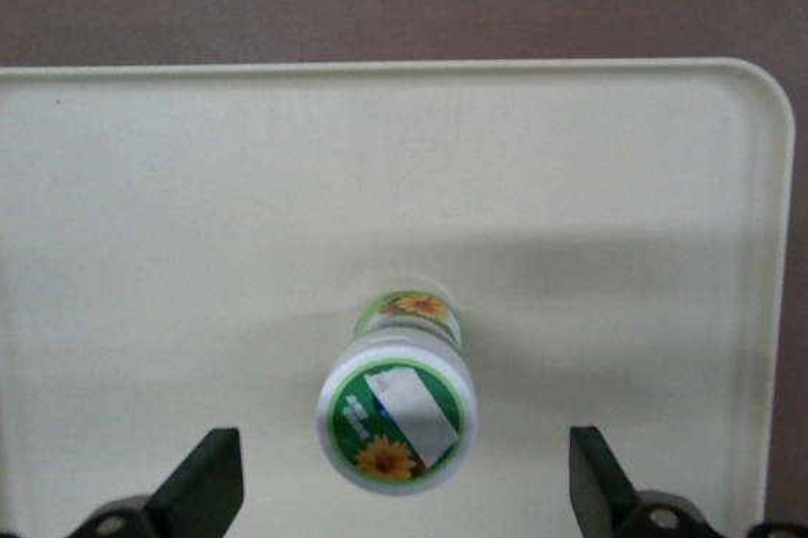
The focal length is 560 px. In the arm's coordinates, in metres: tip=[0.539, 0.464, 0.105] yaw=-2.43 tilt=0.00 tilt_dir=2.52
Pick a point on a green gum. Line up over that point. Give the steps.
Green gum: at (401, 411)
Where the gripper would land: (414, 390)
Error right in the image ~ -0.004 m
Error up in the image ~ -0.007 m
Image right, in the arm's axes = (cos(yaw), sin(yaw)) = (cos(-2.43), sin(-2.43)) = (-0.757, -0.653)
Image up, in the arm's axes = (-sin(yaw), cos(yaw)) = (0.653, -0.757)
Move = error right * image right + error up * image up = -0.004 * (-0.757, -0.653) + (-0.007) * (0.653, -0.757) = (-0.002, 0.008) m
Target = tip + move = (0.539, 0.464) + (-0.002, 0.008) = (0.537, 0.472) m
Distance to move = sqrt((-0.002)**2 + 0.008**2) = 0.008 m
Lined up already (within 0.02 m)? 0.008 < 0.02, so yes
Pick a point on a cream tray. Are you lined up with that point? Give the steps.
Cream tray: at (145, 209)
Where the gripper would land: (414, 390)
Error right in the image ~ -0.127 m
Error up in the image ~ 0.056 m
Image right, in the arm's axes = (cos(yaw), sin(yaw)) = (cos(-2.43), sin(-2.43)) = (-0.757, -0.653)
Image up, in the arm's axes = (-sin(yaw), cos(yaw)) = (0.653, -0.757)
Move = error right * image right + error up * image up = -0.127 * (-0.757, -0.653) + 0.056 * (0.653, -0.757) = (0.133, 0.041) m
Target = tip + move = (0.539, 0.464) + (0.133, 0.041) = (0.672, 0.505) m
Distance to move = sqrt(0.133**2 + 0.041**2) = 0.139 m
Lined up (within 0.02 m)? 0.139 >= 0.02, so no
